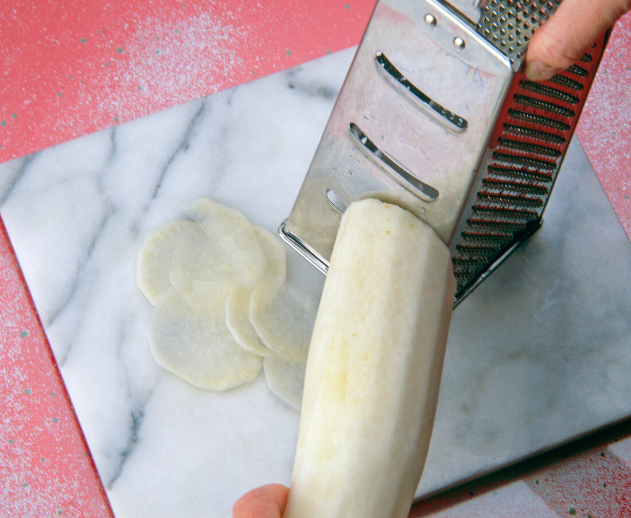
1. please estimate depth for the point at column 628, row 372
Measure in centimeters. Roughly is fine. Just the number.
43
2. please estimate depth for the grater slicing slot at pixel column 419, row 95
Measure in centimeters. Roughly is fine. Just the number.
32
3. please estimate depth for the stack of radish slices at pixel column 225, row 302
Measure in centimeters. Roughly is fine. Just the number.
42
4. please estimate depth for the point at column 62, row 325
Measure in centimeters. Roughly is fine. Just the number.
43
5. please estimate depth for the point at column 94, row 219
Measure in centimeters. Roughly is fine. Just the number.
45
